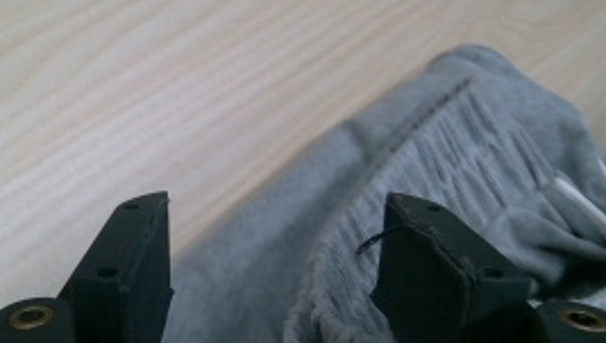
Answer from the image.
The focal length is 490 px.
The additional distance from the camera to the point at (164, 37), beyond the point at (284, 291), is 68 millimeters.
In this image, the depth of the point at (445, 28) is roughly 279 millimeters.
The vector from the point at (284, 291) to the point at (273, 32) has a length of 136 millimeters.
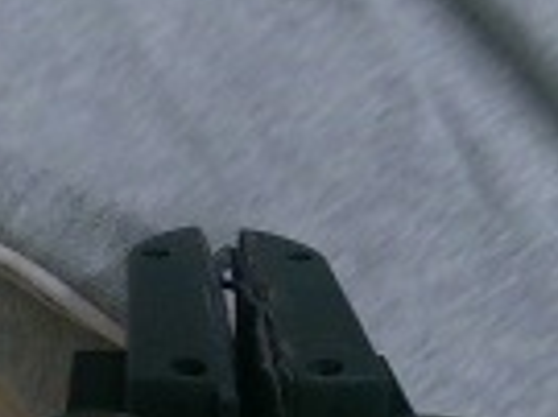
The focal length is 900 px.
The additional distance from the camera to the point at (514, 167), beyond the point at (175, 390), is 137 millimeters.
In this image, the depth of the point at (485, 299) is roughly 200 millimeters.
The vector from the point at (270, 274) to the shorts at (427, 35) has a length of 141 millimeters.
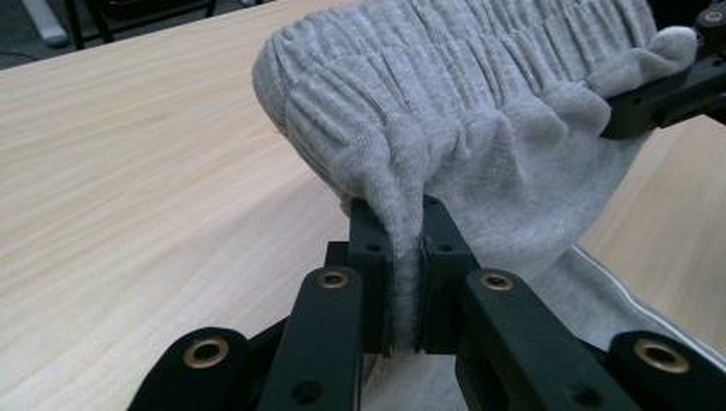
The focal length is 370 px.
The additional distance from the camera to the point at (59, 180), beyond the point at (312, 351), is 181 millimeters.
In this image, the depth of the stretchy waistband at (480, 77) is roughly 116 millimeters.
The vector from the point at (177, 273) to the stretchy waistband at (480, 77) has a length of 188 millimeters.
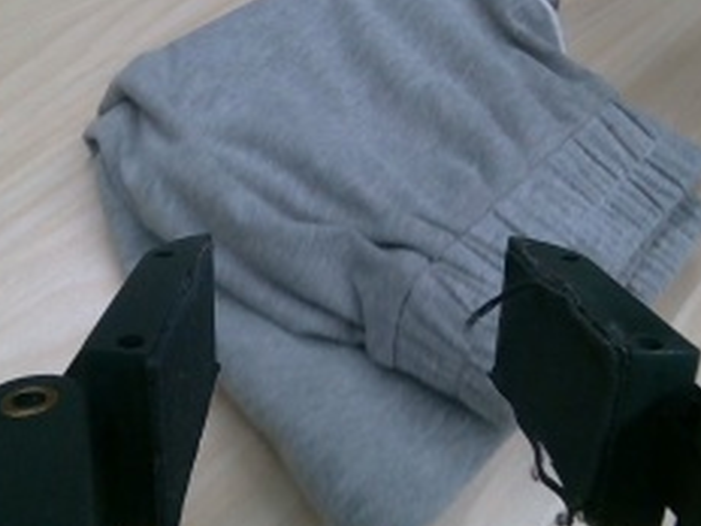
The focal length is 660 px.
In this image, the depth of the garment at (391, 243) is roughly 198 millimeters.
The vector from the garment at (391, 243) to the point at (681, 397) has a length of 127 millimeters.
